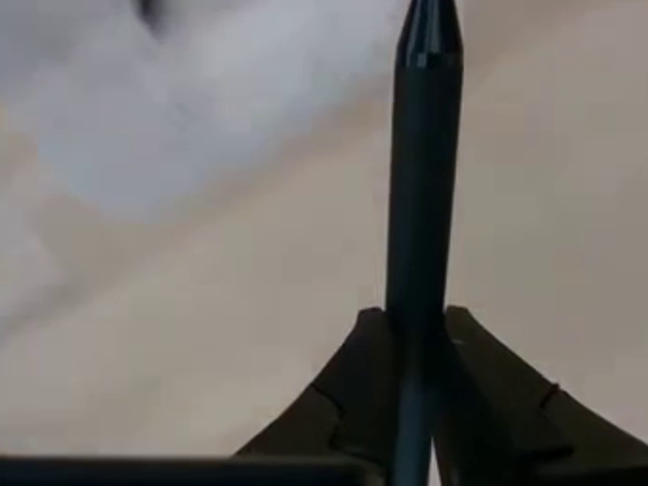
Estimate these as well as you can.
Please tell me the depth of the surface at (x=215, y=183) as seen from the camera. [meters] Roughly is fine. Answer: Depth: 0.28 meters.
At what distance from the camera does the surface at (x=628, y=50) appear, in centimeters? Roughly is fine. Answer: The surface at (x=628, y=50) sits about 23 centimeters away.
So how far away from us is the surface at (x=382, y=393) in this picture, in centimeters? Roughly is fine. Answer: That's 7 centimeters.
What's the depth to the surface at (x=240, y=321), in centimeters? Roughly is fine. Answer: The camera is 30 centimeters from the surface at (x=240, y=321).
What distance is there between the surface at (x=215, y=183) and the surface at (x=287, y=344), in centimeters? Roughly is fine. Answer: Around 8 centimeters, point to point.
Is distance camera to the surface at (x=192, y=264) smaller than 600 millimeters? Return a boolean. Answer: True
